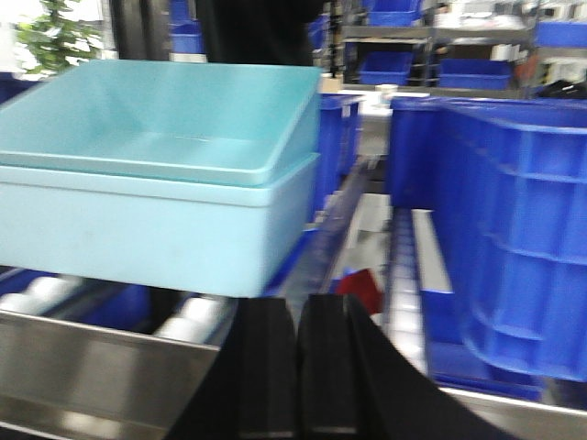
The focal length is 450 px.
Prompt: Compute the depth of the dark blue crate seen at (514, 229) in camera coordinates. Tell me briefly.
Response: Maybe 293 millimetres.

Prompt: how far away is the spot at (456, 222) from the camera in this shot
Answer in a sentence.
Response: The camera is 487 millimetres from the spot at (456, 222).

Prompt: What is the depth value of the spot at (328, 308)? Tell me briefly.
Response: Depth: 108 millimetres.

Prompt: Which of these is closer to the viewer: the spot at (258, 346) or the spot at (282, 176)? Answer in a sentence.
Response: It's the spot at (258, 346).

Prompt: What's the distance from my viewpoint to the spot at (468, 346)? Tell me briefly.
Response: About 340 millimetres.

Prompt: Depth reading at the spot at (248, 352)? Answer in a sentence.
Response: That's 91 millimetres.

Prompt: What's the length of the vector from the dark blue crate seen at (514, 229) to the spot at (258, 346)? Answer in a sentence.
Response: It comes to 250 millimetres.

